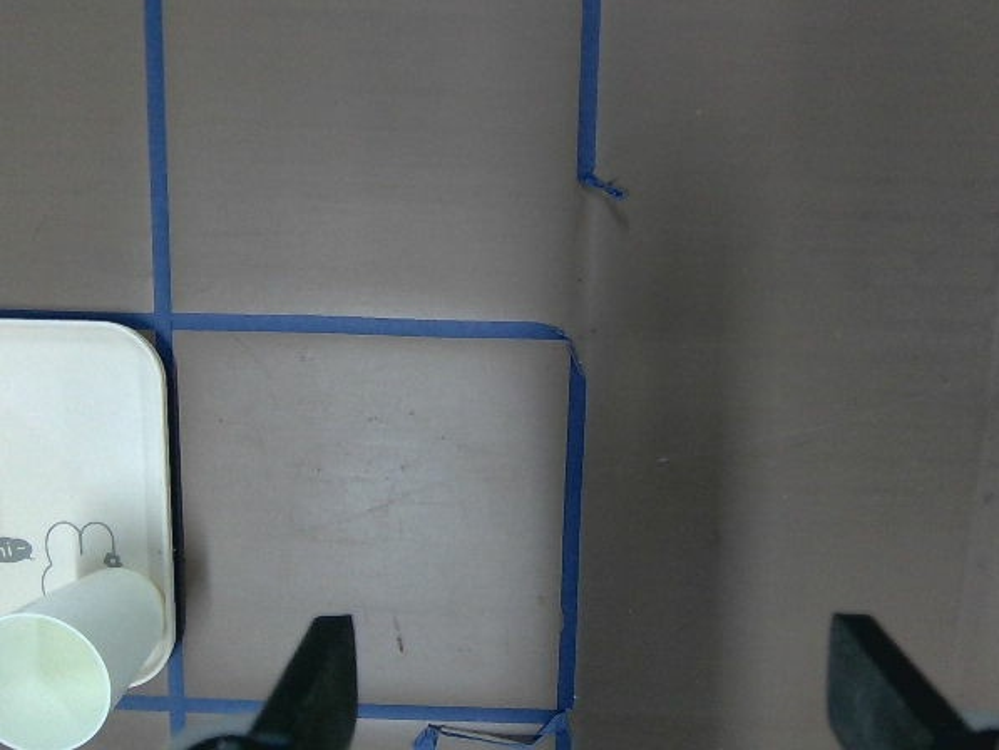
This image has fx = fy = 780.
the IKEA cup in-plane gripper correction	Left by 27cm, then down by 16cm.
